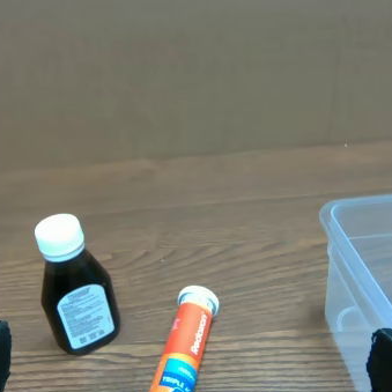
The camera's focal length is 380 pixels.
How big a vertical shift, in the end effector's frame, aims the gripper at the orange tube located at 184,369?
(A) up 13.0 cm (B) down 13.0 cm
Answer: (B) down 13.0 cm
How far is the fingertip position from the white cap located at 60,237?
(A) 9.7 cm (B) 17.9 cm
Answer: (B) 17.9 cm
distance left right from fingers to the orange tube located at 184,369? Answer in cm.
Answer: Left 0.2 cm.
